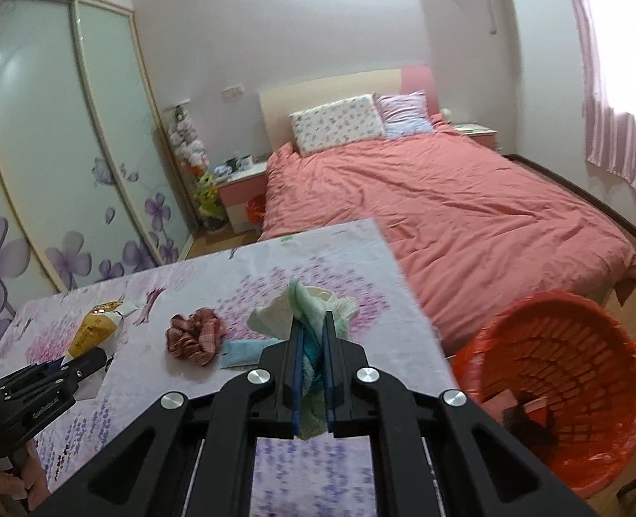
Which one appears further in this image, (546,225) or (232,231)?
(232,231)

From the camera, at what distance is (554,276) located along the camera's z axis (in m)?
0.589

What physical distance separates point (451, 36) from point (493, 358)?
2.774 meters

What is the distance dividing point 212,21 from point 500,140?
298.7 centimetres

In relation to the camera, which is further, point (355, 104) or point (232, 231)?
point (232, 231)

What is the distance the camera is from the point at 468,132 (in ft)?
6.357

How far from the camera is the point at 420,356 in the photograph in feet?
0.894

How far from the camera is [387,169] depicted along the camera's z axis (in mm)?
1483

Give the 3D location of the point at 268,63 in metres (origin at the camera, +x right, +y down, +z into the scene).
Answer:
(-0.390, -1.551, 1.817)

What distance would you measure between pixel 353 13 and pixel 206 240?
230.1 cm

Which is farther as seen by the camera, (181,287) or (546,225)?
(546,225)

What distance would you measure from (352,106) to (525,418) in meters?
2.133

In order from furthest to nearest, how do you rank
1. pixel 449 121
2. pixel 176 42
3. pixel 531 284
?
pixel 449 121 → pixel 176 42 → pixel 531 284

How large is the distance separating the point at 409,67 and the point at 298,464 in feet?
8.446

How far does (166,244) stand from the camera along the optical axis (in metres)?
1.855

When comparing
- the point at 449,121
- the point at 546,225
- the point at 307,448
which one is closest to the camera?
the point at 307,448

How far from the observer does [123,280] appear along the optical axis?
1.771 ft

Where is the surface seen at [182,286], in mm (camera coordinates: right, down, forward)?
(-248, 53, 471)

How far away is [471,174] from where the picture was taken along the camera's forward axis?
4.057 feet

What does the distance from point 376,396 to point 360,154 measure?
1.875m

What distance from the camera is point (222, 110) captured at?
198.5 cm

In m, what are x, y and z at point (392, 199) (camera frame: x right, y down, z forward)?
(0.319, -0.252, 1.159)

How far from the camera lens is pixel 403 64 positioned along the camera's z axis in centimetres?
190.5
